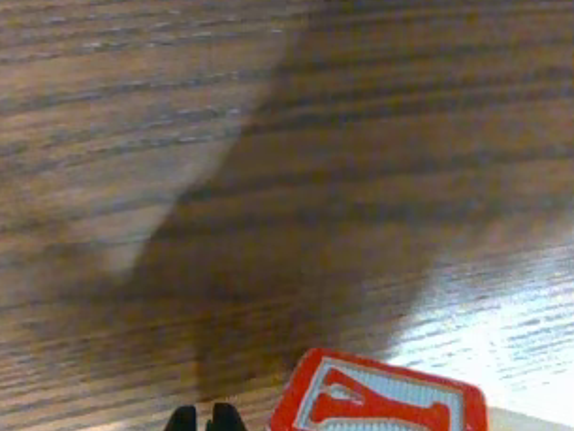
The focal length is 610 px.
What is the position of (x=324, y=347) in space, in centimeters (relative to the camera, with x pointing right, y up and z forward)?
(0.7, -2.4, 11.2)

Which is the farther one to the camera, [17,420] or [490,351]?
[490,351]

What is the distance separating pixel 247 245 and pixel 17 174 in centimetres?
3.7

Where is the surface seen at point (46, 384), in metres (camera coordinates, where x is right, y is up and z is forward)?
(-0.038, -0.026, 0.091)

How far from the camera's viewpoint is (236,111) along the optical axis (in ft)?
0.304

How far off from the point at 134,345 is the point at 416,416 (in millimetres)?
44

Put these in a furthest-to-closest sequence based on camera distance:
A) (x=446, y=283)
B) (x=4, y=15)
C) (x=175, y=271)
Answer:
1. (x=446, y=283)
2. (x=175, y=271)
3. (x=4, y=15)

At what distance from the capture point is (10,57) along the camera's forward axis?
0.077 metres

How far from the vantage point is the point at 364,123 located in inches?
4.04

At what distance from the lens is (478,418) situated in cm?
9.4

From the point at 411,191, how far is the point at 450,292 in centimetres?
2.4

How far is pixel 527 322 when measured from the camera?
0.133 meters

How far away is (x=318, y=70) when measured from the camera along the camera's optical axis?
0.317 feet

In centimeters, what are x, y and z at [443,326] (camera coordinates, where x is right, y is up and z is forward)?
(3.0, -2.2, 12.3)

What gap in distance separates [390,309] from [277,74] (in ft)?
0.162

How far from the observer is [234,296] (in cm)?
10.1

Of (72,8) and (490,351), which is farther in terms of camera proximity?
(490,351)

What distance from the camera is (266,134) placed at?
96 millimetres

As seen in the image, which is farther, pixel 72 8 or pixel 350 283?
pixel 350 283

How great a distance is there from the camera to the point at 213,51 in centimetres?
8.9

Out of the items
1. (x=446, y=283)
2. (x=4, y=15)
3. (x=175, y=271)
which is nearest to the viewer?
(x=4, y=15)

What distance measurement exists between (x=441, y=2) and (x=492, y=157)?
30 millimetres

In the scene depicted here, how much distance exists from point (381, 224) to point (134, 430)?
0.055 metres
